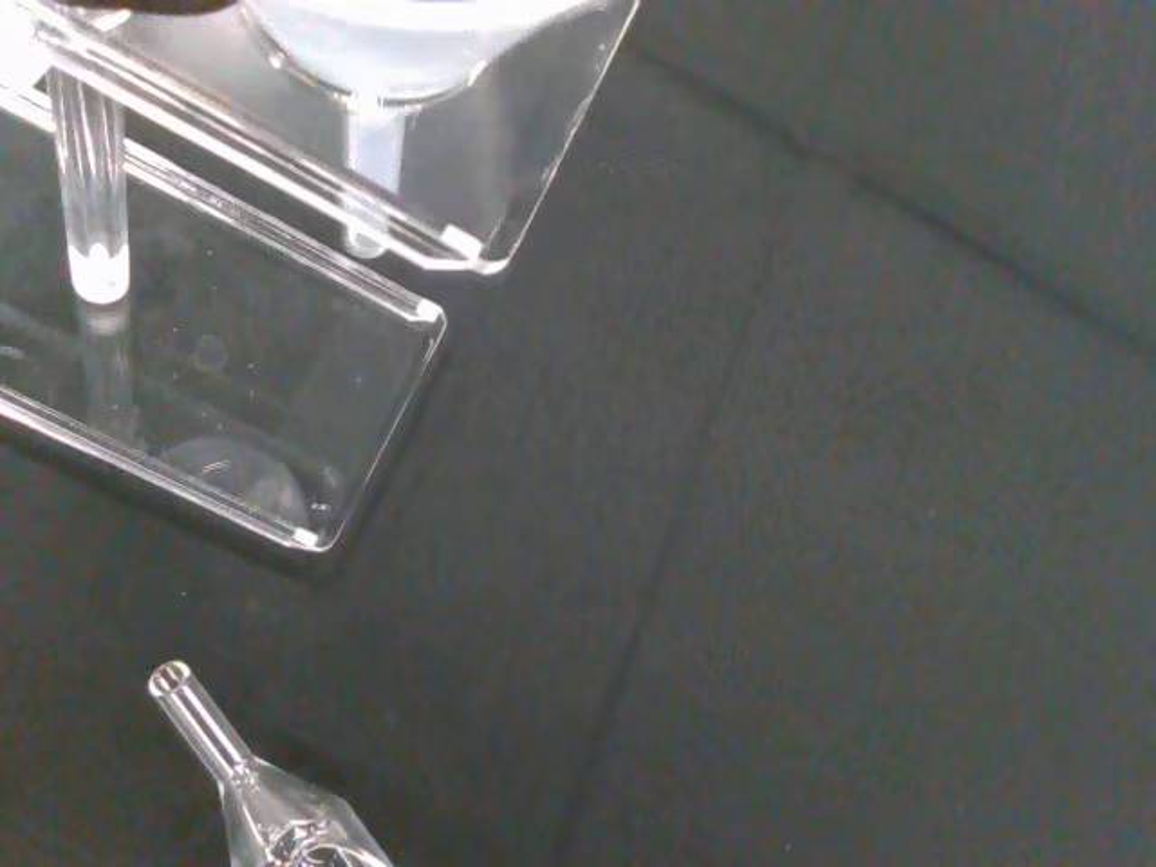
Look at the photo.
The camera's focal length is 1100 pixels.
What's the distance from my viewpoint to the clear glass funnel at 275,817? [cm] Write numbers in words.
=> Thirty centimetres.
